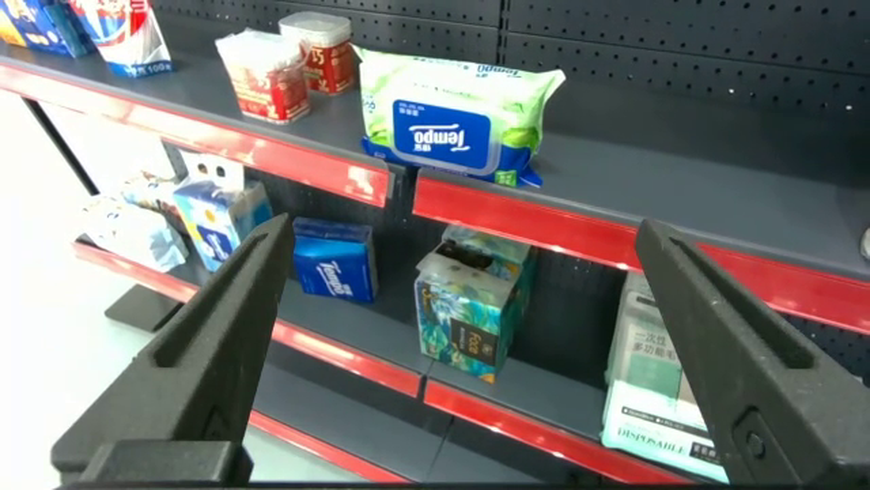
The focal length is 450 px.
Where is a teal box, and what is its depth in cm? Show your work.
Pixel: (222, 213)
Edge pixels: (189, 232), (266, 196)
Size in pixels = sqrt((266 - 189)^2 + (232 - 196)^2) = 85 px
Physical size: about 14.2 cm
Depth = focal length * physical size / size in pixels = 450 * 14.2 / 85 = 75.2 cm
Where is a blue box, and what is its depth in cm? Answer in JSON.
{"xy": [333, 252], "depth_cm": 72.2}
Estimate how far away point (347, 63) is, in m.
0.554
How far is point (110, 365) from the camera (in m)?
1.167
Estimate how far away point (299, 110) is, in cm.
51.3
